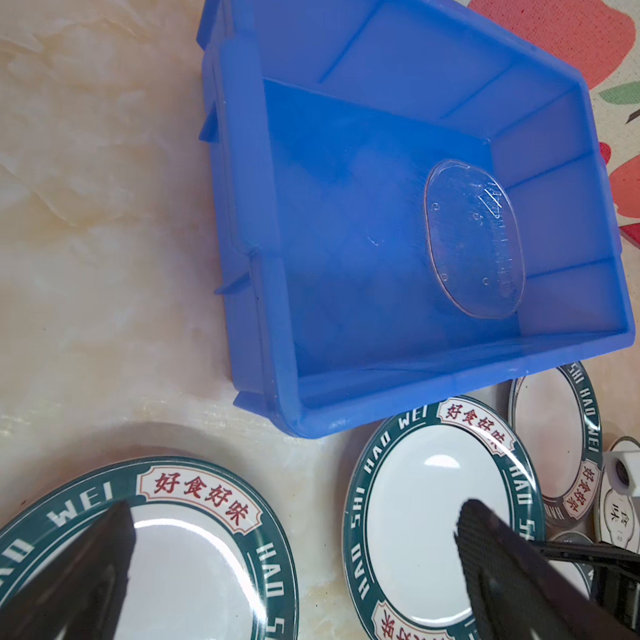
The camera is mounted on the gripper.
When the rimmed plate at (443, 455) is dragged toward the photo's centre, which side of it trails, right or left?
right

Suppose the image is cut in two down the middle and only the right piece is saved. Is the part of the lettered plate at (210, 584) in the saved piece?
no

